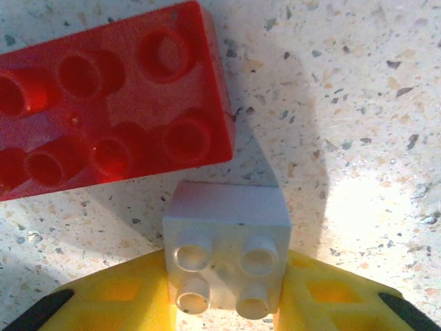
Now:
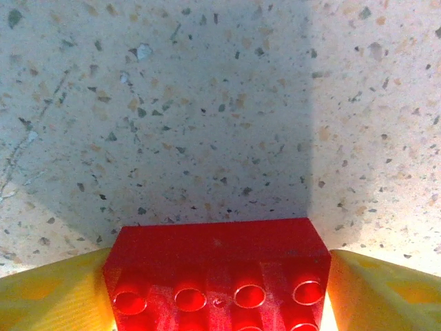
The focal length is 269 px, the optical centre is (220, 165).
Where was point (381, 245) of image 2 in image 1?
[345, 49]
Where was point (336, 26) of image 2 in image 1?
out of view
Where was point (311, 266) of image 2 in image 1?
[181, 24]
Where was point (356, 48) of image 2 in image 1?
out of view
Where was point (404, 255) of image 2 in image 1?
[388, 62]
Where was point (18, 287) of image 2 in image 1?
on the gripper
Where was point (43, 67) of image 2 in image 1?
out of view
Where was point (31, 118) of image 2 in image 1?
out of view
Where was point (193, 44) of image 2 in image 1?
out of view
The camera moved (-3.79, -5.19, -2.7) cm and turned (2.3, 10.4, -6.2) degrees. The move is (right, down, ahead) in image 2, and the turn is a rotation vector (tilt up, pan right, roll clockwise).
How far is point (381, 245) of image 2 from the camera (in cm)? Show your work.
Same point in image 1: (345, 49)
Lens distortion: small
Without the rotation = (345, 49) rotated by (-2.3, -10.4, 6.2) degrees = (298, 79)
Disparity in y = 79 - 245 = -166 px
Pixels from centre = 79 - 165 = -86 px
Depth = (focal length · move down - pixels from centre · move ahead) / disparity = (269 · (-5.19) - (-86) · (-2.7)) / (-166) = (-1396.11 - 232.2) / (-166) = -1628.31 / (-166) = 9.8 cm
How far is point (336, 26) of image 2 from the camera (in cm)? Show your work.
Same point in image 1: out of view, so can't triangulate
Depth by eye ≈ 7.0 cm
